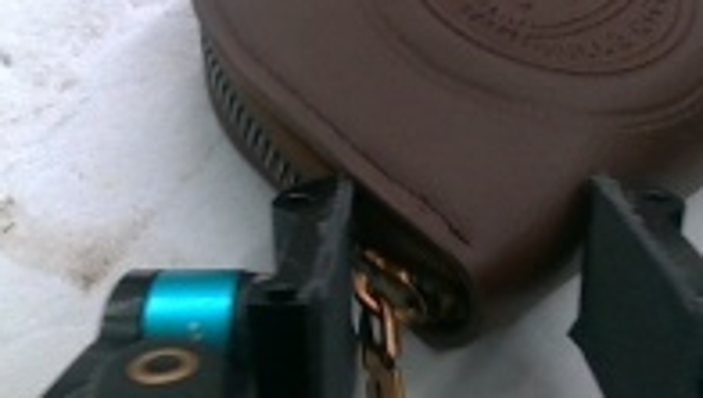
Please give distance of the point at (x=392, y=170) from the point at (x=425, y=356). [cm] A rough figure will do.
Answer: 3 cm or so.
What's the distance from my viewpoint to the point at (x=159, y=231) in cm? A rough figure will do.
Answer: 12 cm from the camera.
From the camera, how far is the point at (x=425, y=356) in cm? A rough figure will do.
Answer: Roughly 11 cm.
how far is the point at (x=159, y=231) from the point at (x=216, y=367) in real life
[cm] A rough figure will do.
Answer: The distance is about 6 cm.
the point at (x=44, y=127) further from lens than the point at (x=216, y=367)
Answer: Yes
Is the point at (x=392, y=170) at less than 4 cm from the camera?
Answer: No
